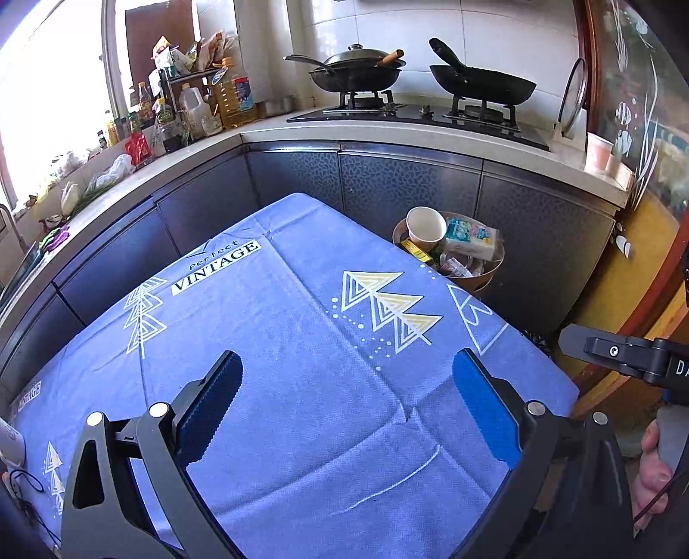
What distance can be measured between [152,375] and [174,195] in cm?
57.4

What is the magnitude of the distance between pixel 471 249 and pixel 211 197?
2.451ft

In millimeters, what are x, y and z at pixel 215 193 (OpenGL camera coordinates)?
(-421, 286, -744)

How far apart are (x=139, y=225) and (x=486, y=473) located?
842 mm

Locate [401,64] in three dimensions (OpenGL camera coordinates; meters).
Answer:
(0.171, 0.672, -0.597)

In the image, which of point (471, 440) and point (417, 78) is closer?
point (471, 440)

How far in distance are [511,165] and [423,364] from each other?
1.524 feet

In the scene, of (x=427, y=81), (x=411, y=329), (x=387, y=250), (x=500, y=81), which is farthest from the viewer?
(x=427, y=81)

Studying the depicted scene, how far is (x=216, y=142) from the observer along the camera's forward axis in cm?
67.6

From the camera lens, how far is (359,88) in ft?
2.064

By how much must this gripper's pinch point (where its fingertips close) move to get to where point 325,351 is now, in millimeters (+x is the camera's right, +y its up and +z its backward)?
(-21, -37, -140)

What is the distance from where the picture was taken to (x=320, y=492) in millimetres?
173

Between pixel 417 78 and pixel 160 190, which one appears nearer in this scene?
pixel 160 190

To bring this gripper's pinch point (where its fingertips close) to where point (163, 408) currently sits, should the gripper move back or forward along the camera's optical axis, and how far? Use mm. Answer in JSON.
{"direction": "back", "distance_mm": 67}

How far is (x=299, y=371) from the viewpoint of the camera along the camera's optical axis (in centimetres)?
25.6

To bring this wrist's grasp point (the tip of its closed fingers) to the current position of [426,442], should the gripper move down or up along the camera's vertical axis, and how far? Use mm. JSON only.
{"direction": "down", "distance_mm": 107}

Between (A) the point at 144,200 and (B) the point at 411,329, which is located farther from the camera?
(A) the point at 144,200

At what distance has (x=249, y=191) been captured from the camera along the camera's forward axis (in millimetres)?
869

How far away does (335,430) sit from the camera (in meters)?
0.213

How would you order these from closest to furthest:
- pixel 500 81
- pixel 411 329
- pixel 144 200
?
pixel 411 329
pixel 500 81
pixel 144 200

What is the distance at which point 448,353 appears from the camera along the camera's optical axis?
0.255m

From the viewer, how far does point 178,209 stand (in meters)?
0.644

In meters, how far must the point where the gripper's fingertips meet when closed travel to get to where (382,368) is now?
0.136

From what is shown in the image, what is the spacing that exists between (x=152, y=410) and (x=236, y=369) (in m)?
0.044

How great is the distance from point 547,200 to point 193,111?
1210 millimetres

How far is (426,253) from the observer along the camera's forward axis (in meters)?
0.411

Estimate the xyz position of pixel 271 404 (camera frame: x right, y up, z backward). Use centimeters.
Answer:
(-7.3, -11.9, -23.2)
